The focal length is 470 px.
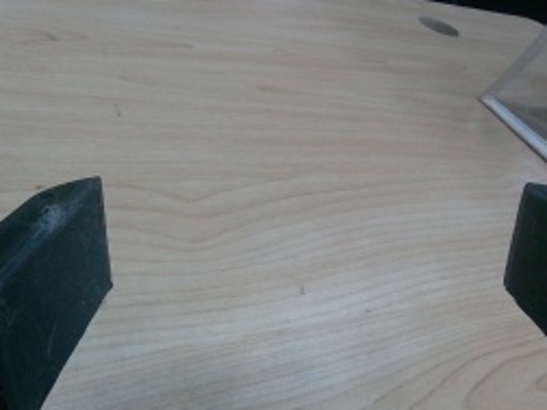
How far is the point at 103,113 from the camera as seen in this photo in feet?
0.829

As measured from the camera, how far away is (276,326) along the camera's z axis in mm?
184

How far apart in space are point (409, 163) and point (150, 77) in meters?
0.172

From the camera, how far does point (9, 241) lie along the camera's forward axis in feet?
0.234

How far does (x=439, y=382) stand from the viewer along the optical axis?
0.185 metres

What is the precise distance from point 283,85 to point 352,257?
0.511 feet

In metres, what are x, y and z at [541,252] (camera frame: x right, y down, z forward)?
(0.049, 0.009, 0.087)

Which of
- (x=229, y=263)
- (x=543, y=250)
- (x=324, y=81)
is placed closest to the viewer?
(x=543, y=250)

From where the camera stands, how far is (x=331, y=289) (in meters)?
0.205

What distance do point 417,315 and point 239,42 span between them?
0.253m

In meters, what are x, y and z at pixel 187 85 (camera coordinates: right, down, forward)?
(-0.055, -0.076, 0.297)

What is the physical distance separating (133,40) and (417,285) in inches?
9.71

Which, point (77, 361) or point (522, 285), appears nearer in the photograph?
point (522, 285)

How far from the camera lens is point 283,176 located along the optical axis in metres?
0.254

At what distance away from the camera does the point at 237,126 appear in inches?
10.92

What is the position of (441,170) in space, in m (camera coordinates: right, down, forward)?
(0.107, -0.022, 0.302)

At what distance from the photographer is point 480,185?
30.2cm

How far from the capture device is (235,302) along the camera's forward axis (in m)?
0.187

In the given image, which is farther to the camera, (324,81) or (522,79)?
(522,79)

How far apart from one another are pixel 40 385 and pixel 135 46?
0.286m

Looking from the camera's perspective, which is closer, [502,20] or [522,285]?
[522,285]

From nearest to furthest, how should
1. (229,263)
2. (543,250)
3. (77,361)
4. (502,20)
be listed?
(543,250) → (77,361) → (229,263) → (502,20)

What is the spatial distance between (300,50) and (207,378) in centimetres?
29.2
